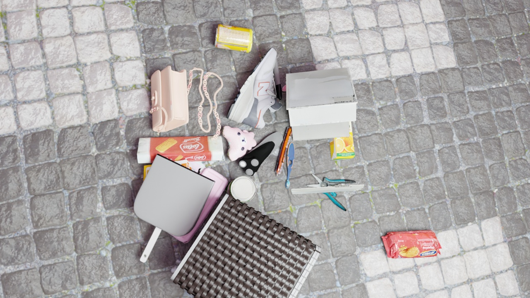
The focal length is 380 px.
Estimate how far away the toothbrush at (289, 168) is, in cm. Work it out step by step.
Edge pixels: (291, 142), (288, 188)
Actual size across the line of sight ≈ 13.2 cm
Apparent size = √((291 − 288)² + (188 − 142)²) = 46 px
Distance = focal length × actual size / apparent size = 380 × 13.2 / 46 = 109.0 cm
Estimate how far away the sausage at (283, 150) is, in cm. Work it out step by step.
Edge pixels: (290, 126), (276, 175)
Actual size across the line of sight ≈ 14.6 cm
Apparent size = √((290 − 276)² + (175 − 126)²) = 51 px
Distance = focal length × actual size / apparent size = 380 × 14.6 / 51 = 108.8 cm
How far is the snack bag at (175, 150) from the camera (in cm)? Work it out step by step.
Edge pixels: (137, 150), (223, 148)
Actual size across the line of sight ≈ 23.0 cm
Apparent size = √((223 − 137)² + (150 − 148)²) = 86 px
Distance = focal length × actual size / apparent size = 380 × 23.0 / 86 = 101.6 cm
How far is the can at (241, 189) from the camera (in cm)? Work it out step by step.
Edge pixels: (227, 189), (256, 189)
Actual size across the line of sight ≈ 7.6 cm
Apparent size = 256 − 227 = 29 px
Distance = focal length × actual size / apparent size = 380 × 7.6 / 29 = 99.6 cm
